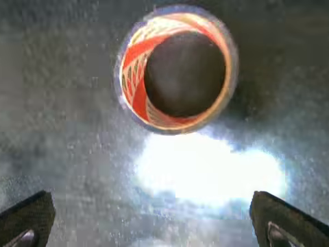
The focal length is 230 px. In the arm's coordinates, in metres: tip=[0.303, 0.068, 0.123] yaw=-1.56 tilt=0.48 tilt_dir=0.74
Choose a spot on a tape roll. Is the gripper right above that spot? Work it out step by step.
Tape roll: at (178, 69)
Going straight down, the gripper lands at: (195, 142)
Gap right in the picture: about -0.019 m
Gap up in the picture: about 0.067 m
Picture right, in the arm's axes = (cos(yaw), sin(yaw)) = (cos(-1.56), sin(-1.56)) = (0.011, -1.000)
Picture up, in the arm's axes = (-sin(yaw), cos(yaw)) = (1.000, 0.011)
Move = gap right * picture right + gap up * picture up = -0.019 * (0.011, -1.000) + 0.067 * (1.000, 0.011) = (0.067, 0.020) m
Goal = tip + move = (0.303, 0.068) + (0.067, 0.020) = (0.370, 0.088) m
Length of the move = sqrt(0.067^2 + 0.020^2) = 0.070 m
Lined up (within 0.02 m)? 0.070 >= 0.02, so no
